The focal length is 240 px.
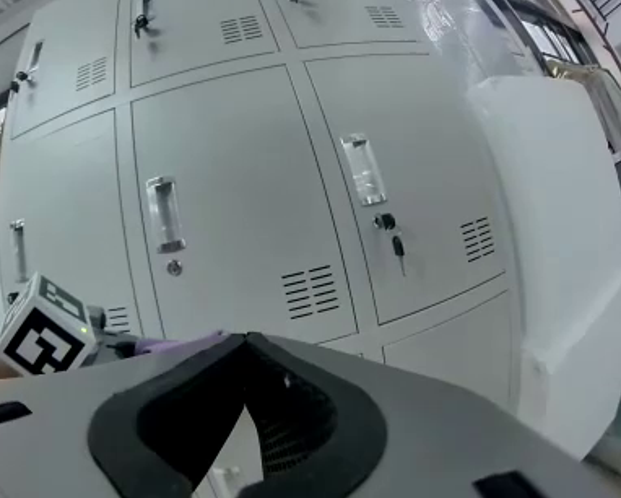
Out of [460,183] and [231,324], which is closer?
[231,324]

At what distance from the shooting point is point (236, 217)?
31.1cm

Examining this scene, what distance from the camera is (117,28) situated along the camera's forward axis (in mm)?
259

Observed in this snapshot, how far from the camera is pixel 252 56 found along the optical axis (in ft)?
1.04

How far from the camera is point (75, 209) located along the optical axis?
0.26 meters

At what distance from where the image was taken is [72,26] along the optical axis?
23.0 cm

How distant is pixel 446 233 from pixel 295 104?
299 millimetres

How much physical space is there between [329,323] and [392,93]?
36.8cm

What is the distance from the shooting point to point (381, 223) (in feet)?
1.14

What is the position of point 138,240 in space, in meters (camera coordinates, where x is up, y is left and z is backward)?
(0.007, 0.231, -0.281)

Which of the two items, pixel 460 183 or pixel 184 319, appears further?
pixel 460 183

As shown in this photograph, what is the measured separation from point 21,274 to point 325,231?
500mm

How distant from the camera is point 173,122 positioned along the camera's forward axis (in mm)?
290

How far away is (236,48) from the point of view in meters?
0.31

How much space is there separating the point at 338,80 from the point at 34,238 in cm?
56.6

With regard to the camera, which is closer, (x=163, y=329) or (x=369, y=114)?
(x=163, y=329)

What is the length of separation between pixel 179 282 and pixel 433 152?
428 mm

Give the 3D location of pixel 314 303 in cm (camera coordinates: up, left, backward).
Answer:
(-7.2, -0.6, -33.2)

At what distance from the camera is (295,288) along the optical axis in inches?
12.86

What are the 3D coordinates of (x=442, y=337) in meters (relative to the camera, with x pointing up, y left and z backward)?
(-0.136, -0.206, -0.373)

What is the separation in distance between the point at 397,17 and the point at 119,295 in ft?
2.34
